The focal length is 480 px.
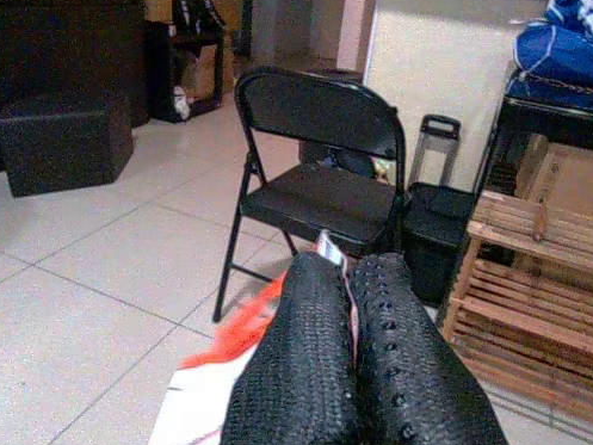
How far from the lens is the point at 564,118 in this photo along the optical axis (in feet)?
3.325

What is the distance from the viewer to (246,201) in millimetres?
1143

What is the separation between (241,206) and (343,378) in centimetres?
109.9

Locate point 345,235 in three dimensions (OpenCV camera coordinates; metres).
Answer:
(0.103, 0.028, 1.022)

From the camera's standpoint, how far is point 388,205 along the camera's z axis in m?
1.154

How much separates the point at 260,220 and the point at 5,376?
0.638 m

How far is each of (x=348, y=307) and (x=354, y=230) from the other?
3.166 feet

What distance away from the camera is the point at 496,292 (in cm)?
106.8

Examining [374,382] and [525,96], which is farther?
[525,96]

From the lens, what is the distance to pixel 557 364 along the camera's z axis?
3.741ft

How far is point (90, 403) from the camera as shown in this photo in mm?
1005

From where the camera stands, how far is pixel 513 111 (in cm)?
105.3

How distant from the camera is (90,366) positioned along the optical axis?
1088mm

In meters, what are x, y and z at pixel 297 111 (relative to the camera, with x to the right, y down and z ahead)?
(0.003, -0.230, 1.015)

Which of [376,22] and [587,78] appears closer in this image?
[587,78]

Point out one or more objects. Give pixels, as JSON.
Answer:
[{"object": "wrapper", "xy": [208, 436]}]

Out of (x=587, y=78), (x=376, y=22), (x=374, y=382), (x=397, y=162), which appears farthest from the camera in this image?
(x=376, y=22)

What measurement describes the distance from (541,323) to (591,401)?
0.312 m
